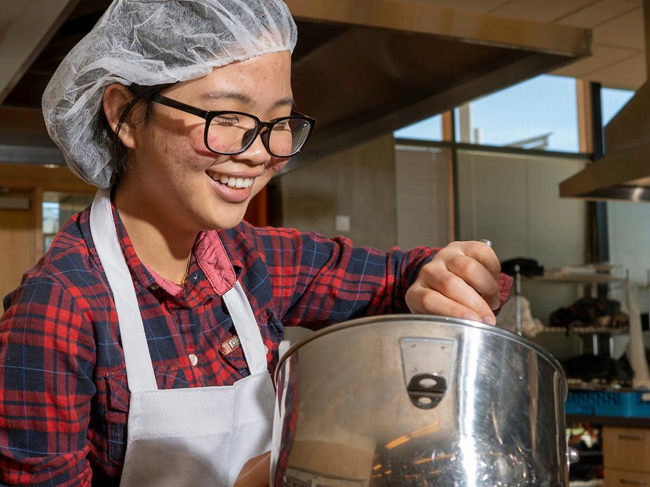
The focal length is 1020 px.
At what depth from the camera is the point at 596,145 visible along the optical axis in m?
7.46

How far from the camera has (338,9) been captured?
2245 mm

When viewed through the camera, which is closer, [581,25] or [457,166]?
[581,25]

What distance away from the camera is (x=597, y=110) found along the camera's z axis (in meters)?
7.37

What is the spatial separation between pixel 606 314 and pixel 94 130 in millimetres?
5641

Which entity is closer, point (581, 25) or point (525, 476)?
point (525, 476)

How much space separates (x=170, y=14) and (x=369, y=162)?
16.8ft

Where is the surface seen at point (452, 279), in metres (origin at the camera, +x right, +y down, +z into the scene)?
(0.11, 0.03, 0.88)

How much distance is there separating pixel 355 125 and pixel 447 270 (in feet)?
7.27

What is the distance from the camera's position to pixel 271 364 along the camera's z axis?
109cm

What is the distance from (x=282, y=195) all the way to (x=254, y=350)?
14.9ft

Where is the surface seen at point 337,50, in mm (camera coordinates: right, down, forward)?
(30, -470, 2502)

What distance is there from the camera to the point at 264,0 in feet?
3.29

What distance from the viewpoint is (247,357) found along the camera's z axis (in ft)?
3.34

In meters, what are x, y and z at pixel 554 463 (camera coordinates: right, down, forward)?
(0.15, 0.14, 0.68)

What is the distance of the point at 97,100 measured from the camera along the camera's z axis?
101 cm

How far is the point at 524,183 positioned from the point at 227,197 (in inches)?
254

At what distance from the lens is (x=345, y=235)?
5.73 metres

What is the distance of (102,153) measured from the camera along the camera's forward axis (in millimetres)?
1024

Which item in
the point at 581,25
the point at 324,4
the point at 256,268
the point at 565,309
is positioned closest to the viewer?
the point at 256,268

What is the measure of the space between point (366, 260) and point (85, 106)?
1.17ft

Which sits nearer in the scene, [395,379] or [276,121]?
[395,379]

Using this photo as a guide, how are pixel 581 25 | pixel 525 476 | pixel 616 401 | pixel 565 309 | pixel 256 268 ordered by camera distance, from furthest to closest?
1. pixel 565 309
2. pixel 581 25
3. pixel 616 401
4. pixel 256 268
5. pixel 525 476
